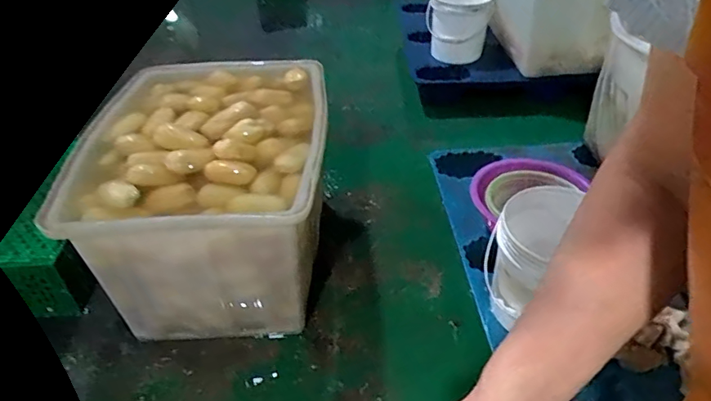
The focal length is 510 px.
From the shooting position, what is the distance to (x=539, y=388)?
34.5cm

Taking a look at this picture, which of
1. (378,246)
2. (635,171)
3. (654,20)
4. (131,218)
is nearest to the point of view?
(654,20)

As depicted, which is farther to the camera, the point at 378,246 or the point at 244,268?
the point at 378,246

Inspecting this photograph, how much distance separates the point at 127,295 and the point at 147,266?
136 mm

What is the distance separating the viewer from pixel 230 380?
1298mm

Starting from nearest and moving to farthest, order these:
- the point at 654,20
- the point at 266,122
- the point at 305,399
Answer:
the point at 654,20 → the point at 305,399 → the point at 266,122

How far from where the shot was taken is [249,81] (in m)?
1.582

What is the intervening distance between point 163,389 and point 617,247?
1.252 metres

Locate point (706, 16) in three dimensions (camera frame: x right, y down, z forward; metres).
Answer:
(0.132, -0.069, 0.190)

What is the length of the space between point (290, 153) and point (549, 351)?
0.982 m

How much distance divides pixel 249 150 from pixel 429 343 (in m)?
0.705

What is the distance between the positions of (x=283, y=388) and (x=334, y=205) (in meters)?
0.707

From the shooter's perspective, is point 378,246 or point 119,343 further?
point 378,246

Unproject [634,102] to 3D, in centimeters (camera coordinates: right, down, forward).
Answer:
(63.4, -22.2, 115.0)

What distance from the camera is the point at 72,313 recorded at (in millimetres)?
1511

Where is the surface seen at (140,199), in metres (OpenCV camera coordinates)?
(-0.482, -0.003, 1.137)

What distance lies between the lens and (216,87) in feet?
5.150

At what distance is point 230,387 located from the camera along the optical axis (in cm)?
128.6

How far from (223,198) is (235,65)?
2.003ft

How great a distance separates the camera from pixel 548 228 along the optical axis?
4.203 ft

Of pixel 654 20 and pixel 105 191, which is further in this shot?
pixel 105 191

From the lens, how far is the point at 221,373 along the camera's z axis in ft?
4.309

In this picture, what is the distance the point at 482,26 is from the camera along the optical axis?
234.7 cm
